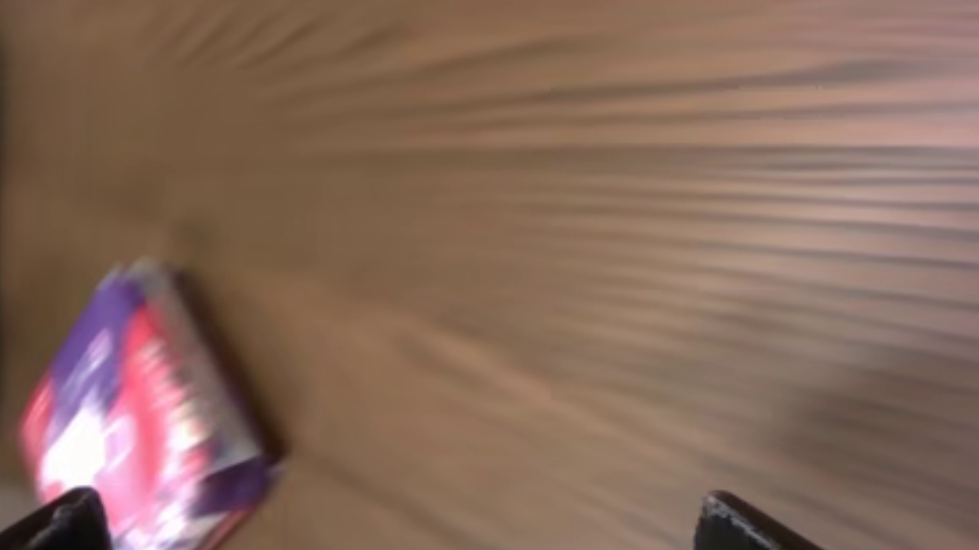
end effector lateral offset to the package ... left: 116 mm
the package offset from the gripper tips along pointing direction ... 198 mm
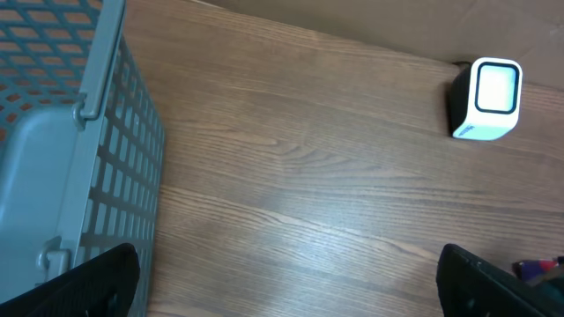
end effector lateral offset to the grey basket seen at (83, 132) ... left: 147 mm
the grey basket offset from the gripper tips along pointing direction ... 125 mm
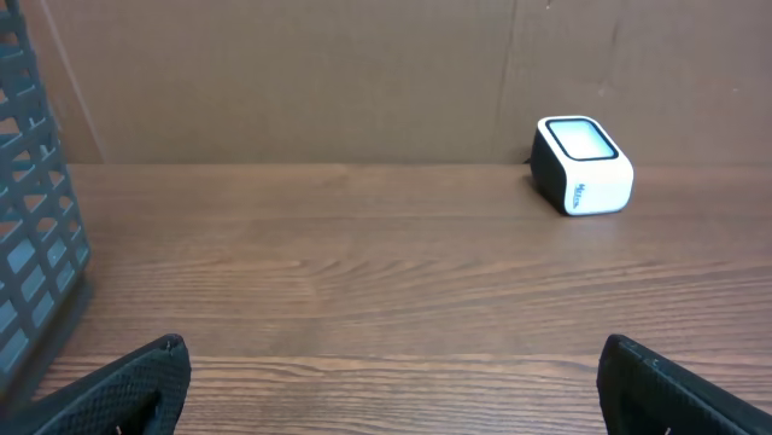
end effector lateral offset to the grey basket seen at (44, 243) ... left: 250 mm
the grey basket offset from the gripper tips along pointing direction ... 174 mm
